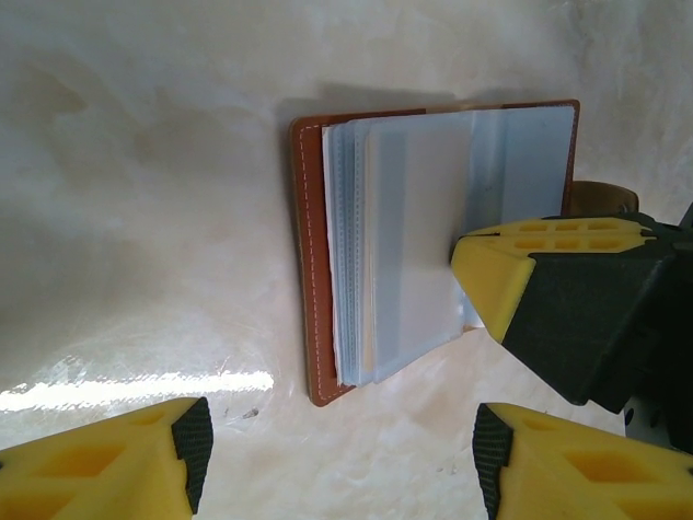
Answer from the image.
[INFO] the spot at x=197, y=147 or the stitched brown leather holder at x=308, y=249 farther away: the stitched brown leather holder at x=308, y=249
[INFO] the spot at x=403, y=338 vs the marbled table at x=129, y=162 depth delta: 63mm
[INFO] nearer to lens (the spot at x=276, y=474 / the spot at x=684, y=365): the spot at x=684, y=365
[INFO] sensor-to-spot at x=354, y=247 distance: 143mm
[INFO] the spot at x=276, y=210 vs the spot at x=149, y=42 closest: the spot at x=149, y=42
